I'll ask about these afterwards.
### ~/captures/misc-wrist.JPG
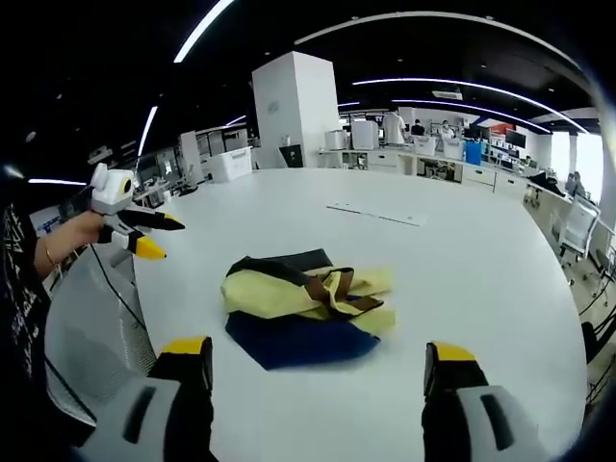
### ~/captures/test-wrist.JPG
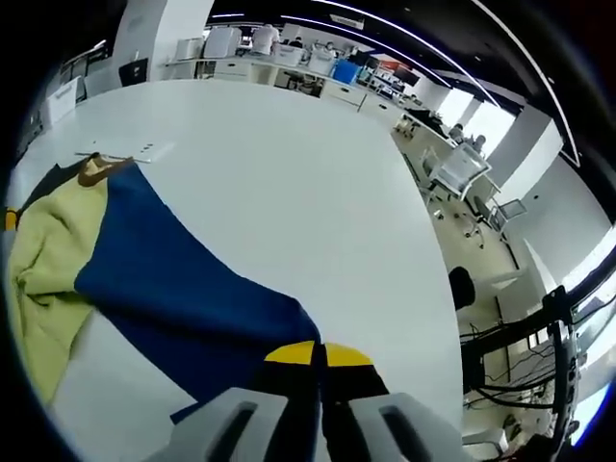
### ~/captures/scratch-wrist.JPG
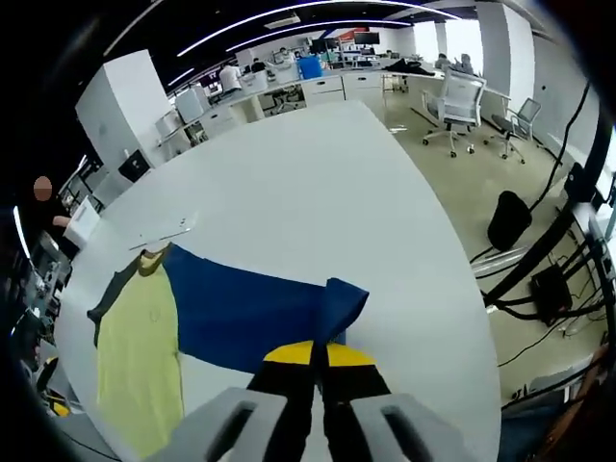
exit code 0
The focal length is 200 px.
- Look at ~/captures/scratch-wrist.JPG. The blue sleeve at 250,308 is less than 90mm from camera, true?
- No.
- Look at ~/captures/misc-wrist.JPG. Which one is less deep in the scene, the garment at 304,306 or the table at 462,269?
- The garment.
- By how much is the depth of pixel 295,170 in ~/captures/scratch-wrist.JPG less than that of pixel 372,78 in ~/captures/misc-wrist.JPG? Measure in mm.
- 3102mm.
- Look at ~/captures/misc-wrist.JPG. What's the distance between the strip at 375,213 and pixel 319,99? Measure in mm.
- 2991mm.
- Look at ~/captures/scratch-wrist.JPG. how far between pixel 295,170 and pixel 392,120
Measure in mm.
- 2524mm.
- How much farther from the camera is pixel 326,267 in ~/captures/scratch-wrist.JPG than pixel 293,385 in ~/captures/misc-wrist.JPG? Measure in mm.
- 62mm.
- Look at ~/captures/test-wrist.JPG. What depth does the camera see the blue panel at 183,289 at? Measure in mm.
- 131mm.
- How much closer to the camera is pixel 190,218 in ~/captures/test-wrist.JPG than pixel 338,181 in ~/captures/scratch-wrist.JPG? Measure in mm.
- 168mm.
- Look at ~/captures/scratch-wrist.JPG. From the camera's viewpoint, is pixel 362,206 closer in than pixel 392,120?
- Yes.
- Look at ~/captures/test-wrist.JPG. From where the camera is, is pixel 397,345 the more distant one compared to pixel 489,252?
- No.
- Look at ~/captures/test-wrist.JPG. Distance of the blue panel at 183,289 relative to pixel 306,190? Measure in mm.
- 182mm.
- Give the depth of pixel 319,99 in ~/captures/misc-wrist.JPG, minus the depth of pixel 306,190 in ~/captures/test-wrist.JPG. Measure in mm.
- 2306mm.
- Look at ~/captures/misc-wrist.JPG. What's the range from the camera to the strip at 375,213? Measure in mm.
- 547mm.
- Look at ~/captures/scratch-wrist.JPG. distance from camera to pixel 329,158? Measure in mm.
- 392mm.
